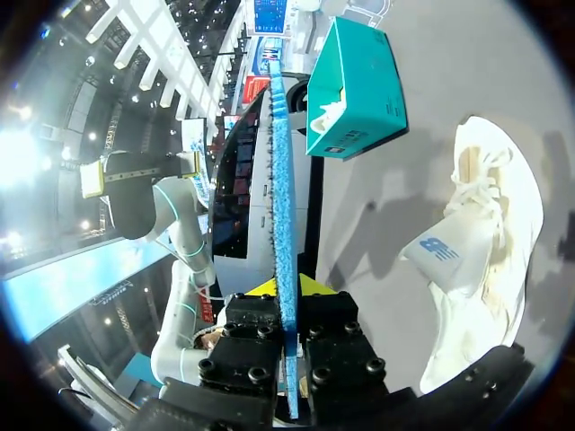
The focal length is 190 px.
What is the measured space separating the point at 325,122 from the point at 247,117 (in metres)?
2.415

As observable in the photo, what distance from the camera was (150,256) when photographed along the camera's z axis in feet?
16.493

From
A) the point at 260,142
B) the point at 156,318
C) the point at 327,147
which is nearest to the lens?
the point at 327,147

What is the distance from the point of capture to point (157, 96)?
4.499 m

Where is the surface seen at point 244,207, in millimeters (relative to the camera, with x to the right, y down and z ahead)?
(-646, 15, 2598)

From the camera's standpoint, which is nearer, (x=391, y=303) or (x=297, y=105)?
(x=391, y=303)

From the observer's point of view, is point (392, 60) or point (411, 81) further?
point (392, 60)

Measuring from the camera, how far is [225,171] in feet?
8.440

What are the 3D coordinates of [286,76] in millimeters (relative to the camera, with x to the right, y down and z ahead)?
(-83, -2100, 2563)

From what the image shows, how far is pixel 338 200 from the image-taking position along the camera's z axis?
2.305 ft

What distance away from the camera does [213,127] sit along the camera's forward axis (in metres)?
6.250

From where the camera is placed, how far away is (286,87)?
2537 mm

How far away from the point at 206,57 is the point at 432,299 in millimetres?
9391

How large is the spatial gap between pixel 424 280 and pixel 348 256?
337 millimetres

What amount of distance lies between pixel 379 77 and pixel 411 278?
0.395 meters

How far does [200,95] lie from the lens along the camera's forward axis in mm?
6080

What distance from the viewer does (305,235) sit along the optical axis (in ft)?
8.534

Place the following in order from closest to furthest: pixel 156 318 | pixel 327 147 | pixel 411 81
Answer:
pixel 411 81
pixel 327 147
pixel 156 318

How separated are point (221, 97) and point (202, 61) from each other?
2294mm

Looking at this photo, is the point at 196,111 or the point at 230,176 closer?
the point at 230,176

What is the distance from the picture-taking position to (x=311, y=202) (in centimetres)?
262.3

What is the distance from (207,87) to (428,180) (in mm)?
8359

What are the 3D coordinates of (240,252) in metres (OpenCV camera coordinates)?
(-0.725, 0.655, 2.595)
